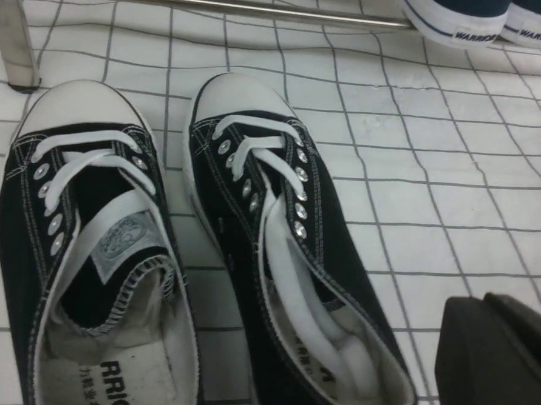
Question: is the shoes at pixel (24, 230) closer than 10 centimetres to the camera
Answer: no

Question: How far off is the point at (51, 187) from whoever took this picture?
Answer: 25.4 centimetres

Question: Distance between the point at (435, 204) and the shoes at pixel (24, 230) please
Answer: 28.3 centimetres

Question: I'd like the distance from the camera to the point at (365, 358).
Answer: 23.2 centimetres

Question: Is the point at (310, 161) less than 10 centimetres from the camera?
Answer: no

